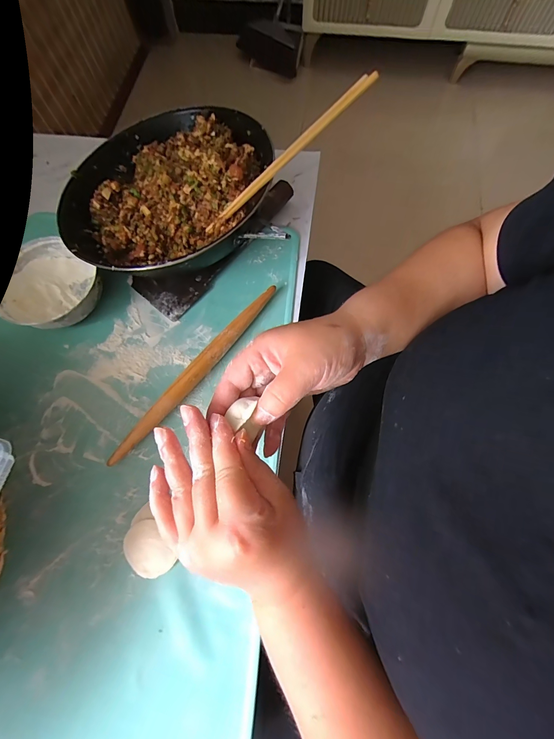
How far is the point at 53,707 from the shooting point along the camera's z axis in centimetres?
31.2

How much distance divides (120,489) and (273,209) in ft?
1.554

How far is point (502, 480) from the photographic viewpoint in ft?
0.486

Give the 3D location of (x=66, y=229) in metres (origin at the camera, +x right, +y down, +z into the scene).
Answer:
(-0.301, -0.201, 0.421)

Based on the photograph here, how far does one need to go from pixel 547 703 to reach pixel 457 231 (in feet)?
1.052

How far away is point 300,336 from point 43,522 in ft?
1.335

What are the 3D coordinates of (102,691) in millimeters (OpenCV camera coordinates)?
(-187, 343, 314)

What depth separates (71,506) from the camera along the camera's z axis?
37.1cm

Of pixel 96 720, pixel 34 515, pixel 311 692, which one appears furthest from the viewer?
pixel 34 515

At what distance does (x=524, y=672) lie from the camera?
11.6 centimetres

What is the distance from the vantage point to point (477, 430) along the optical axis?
0.162 meters

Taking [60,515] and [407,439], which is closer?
[407,439]

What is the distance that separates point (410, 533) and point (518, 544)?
0.049 metres

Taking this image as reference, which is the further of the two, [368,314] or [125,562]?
[125,562]

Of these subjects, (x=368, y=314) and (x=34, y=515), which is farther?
(x=34, y=515)

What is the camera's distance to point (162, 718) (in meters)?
0.306

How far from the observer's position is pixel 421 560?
0.513 feet

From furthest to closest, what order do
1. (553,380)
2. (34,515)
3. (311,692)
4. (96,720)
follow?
(34,515), (96,720), (311,692), (553,380)

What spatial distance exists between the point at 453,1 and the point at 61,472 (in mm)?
2090

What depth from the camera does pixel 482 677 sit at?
0.408 ft

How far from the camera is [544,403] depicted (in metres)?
0.145

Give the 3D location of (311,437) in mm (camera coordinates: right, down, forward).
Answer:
(44, 88, 381)

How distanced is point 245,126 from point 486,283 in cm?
40.9
